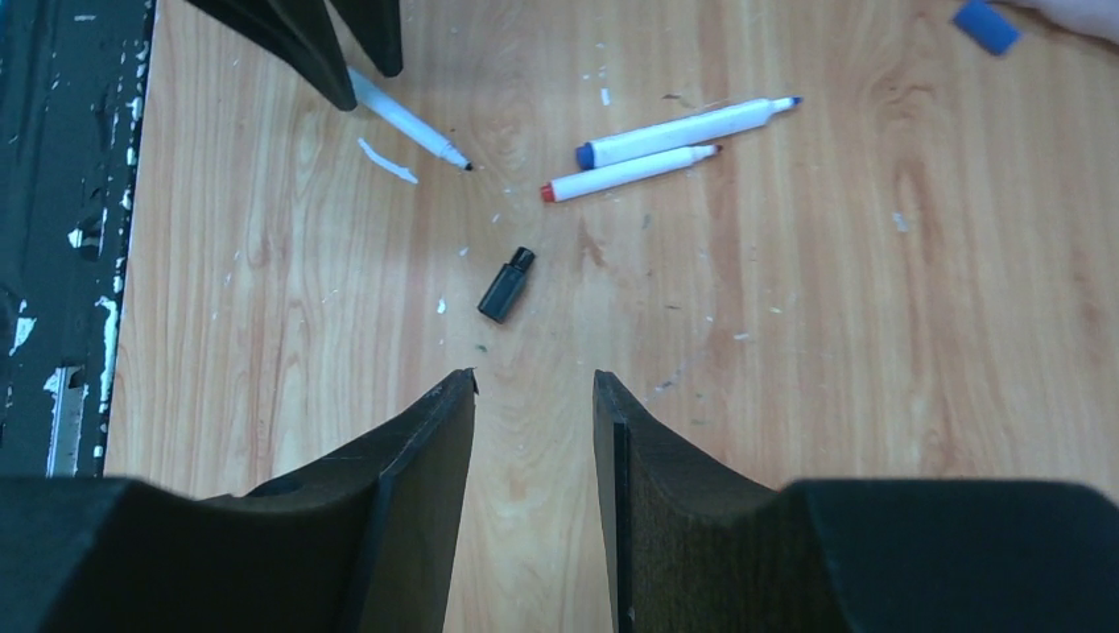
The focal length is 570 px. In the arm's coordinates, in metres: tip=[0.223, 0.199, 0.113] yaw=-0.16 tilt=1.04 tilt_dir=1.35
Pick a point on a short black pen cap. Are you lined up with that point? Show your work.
Short black pen cap: pixel (506, 285)
Going straight down, the gripper lands at: (517, 396)
Error right in the picture ≈ -0.006 m
Error up in the picture ≈ 0.047 m
Picture right, in the arm's axes = (cos(yaw), sin(yaw)) = (cos(-0.16), sin(-0.16)) = (0.987, -0.159)
Picture up, in the arm's axes = (-sin(yaw), cos(yaw)) = (0.159, 0.987)
Move = error right × picture right + error up × picture up = -0.006 × (0.987, -0.159) + 0.047 × (0.159, 0.987) = (0.002, 0.047) m
New position = tip + move = (0.223, 0.199) + (0.002, 0.047) = (0.225, 0.246) m
Length of the move = √(0.002² + 0.047²) = 0.047 m
Lined up (within 0.02 m)? 0.047 ≥ 0.02, so no
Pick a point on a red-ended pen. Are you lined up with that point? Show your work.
Red-ended pen: pixel (631, 173)
Going straight down, the gripper lands at: (517, 396)
Error right in the picture ≈ 0.050 m
Error up in the picture ≈ 0.099 m
Picture right, in the arm's axes = (cos(yaw), sin(yaw)) = (cos(-0.16), sin(-0.16)) = (0.987, -0.159)
Picture up, in the arm's axes = (-sin(yaw), cos(yaw)) = (0.159, 0.987)
Move = error right × picture right + error up × picture up = 0.050 × (0.987, -0.159) + 0.099 × (0.159, 0.987) = (0.065, 0.090) m
New position = tip + move = (0.223, 0.199) + (0.065, 0.090) = (0.288, 0.289) m
Length of the move = √(0.065² + 0.090²) = 0.111 m
Lined up (within 0.02 m)? 0.111 ≥ 0.02, so no
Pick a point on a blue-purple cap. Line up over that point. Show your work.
Blue-purple cap: pixel (986, 25)
Going straight down, the gripper lands at: (517, 396)
Error right in the picture ≈ 0.228 m
Error up in the picture ≈ 0.181 m
Picture right, in the arm's axes = (cos(yaw), sin(yaw)) = (cos(-0.16), sin(-0.16)) = (0.987, -0.159)
Picture up, in the arm's axes = (-sin(yaw), cos(yaw)) = (0.159, 0.987)
Move = error right × picture right + error up × picture up = 0.228 × (0.987, -0.159) + 0.181 × (0.159, 0.987) = (0.254, 0.142) m
New position = tip + move = (0.223, 0.199) + (0.254, 0.142) = (0.477, 0.341) m
Length of the move = √(0.254² + 0.142²) = 0.291 m
Lined up to begin with (within 0.02 m)? 0.291 ≥ 0.02, so no
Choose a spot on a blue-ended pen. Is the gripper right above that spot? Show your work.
Blue-ended pen: pixel (686, 129)
Going straight down, the gripper lands at: (517, 396)
Error right in the picture ≈ 0.075 m
Error up in the picture ≈ 0.119 m
Picture right, in the arm's axes = (cos(yaw), sin(yaw)) = (cos(-0.16), sin(-0.16)) = (0.987, -0.159)
Picture up, in the arm's axes = (-sin(yaw), cos(yaw)) = (0.159, 0.987)
Move = error right × picture right + error up × picture up = 0.075 × (0.987, -0.159) + 0.119 × (0.159, 0.987) = (0.093, 0.106) m
New position = tip + move = (0.223, 0.199) + (0.093, 0.106) = (0.316, 0.305) m
Length of the move = √(0.093² + 0.106²) = 0.141 m
Lined up (within 0.02 m)? 0.141 ≥ 0.02, so no
